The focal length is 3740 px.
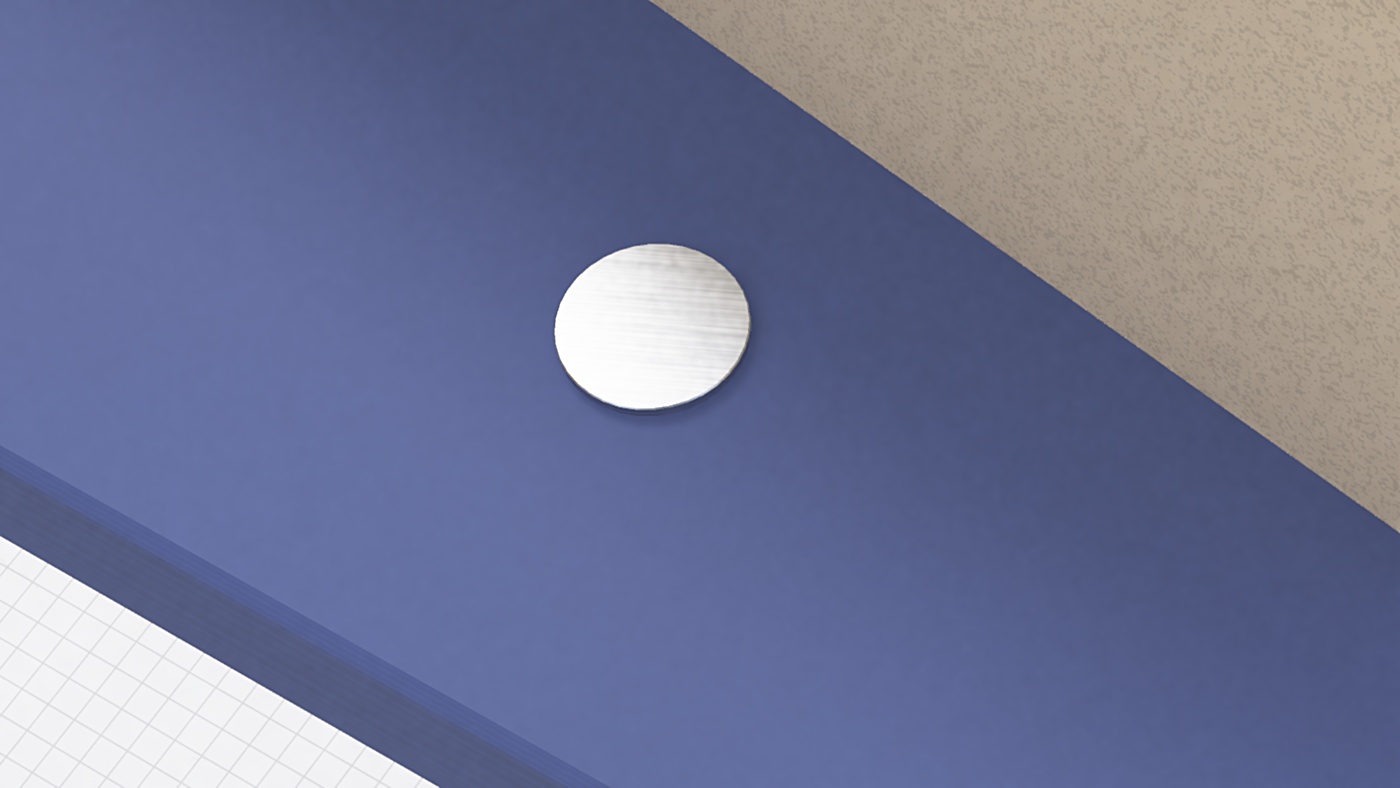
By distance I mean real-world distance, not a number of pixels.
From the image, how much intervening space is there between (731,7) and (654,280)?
3.9 cm

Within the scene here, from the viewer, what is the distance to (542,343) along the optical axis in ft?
1.614

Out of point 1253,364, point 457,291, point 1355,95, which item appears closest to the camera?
point 1355,95

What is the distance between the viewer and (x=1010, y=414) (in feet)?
1.573

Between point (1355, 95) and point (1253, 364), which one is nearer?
point (1355, 95)

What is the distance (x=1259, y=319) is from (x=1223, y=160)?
0.028m

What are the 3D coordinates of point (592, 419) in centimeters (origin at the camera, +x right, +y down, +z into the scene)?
(-1.4, 0.3, 48.5)

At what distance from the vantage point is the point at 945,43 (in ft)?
1.522

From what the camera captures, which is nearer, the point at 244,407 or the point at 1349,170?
the point at 1349,170

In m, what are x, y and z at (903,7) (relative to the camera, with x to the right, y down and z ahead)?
(0.025, -0.048, 0.466)

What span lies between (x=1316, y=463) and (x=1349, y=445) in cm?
1.0

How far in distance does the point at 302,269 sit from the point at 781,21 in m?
0.072

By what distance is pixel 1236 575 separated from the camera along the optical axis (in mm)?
464

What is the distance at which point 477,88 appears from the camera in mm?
515

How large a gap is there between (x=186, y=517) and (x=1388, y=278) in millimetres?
158

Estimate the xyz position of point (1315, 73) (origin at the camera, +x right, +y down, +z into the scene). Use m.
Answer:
(0.067, -0.035, 0.405)

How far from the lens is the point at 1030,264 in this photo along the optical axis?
490 millimetres

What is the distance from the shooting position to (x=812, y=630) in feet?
1.528

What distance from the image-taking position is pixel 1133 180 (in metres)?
0.453

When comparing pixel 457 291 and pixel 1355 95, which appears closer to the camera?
pixel 1355 95

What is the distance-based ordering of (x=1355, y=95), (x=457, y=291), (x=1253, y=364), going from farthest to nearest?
(x=457, y=291) > (x=1253, y=364) > (x=1355, y=95)

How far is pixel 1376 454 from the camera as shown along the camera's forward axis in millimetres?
456

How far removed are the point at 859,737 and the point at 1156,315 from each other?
66 mm
